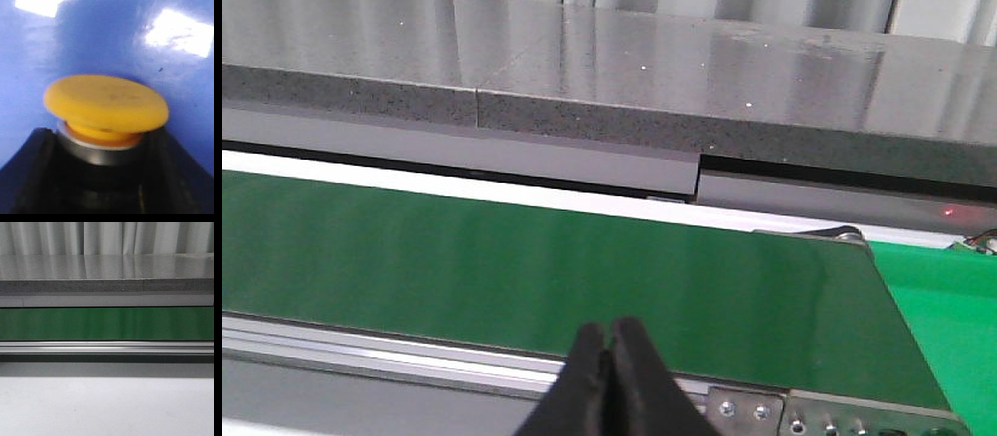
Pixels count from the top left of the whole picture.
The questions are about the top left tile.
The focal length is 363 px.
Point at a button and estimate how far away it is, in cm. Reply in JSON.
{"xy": [105, 112], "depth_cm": 10.8}
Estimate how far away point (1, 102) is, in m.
0.141
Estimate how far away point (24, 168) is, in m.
0.095
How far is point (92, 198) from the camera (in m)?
0.112
